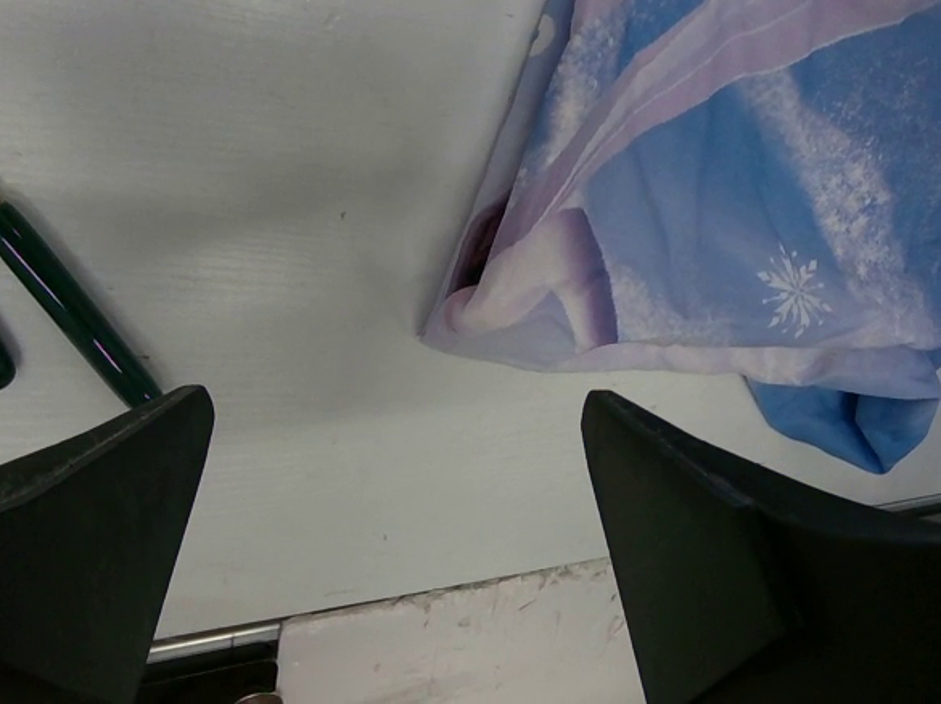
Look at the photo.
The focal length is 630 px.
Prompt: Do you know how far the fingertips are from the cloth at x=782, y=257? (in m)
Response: Around 0.193 m to the cloth at x=782, y=257.

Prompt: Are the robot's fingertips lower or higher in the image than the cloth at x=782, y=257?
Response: In the image, the robot's fingertips appear lower than the cloth at x=782, y=257.

